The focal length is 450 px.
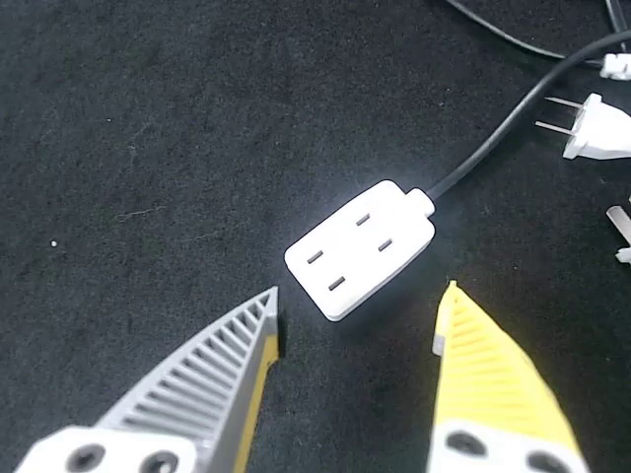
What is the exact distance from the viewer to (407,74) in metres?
0.19

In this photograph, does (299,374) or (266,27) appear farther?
(266,27)

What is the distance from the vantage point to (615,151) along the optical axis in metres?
0.17

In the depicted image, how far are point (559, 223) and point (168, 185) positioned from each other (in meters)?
0.15

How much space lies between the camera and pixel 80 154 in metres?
0.20

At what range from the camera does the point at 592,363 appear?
156mm

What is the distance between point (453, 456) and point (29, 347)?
0.17 meters

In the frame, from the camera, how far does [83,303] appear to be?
0.587ft

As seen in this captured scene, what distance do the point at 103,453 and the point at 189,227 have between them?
11.9cm

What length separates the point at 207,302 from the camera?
0.17 m

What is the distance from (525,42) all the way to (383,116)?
6.9cm

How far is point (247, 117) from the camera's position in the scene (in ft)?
0.64

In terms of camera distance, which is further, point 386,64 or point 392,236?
point 386,64

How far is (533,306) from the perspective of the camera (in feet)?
0.53

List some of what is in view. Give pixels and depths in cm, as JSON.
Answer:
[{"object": "socket", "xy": [360, 248], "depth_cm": 15.6}]

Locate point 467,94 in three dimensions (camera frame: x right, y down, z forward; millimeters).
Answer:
(67, -57, 187)

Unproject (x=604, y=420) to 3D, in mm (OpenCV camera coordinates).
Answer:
(102, 64, 151)

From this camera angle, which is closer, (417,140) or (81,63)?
(417,140)
